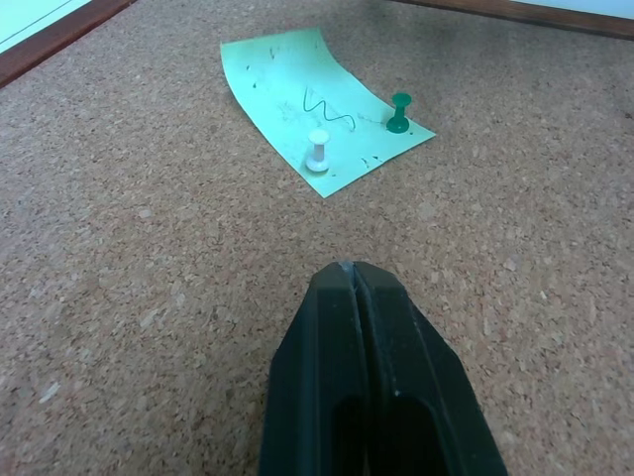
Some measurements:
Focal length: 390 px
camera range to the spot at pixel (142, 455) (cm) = 8.1
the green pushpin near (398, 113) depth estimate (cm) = 14.0
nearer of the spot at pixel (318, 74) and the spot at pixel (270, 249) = spot at pixel (270, 249)
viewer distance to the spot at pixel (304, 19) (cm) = 19.8
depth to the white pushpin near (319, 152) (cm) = 12.6
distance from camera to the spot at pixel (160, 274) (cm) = 10.7
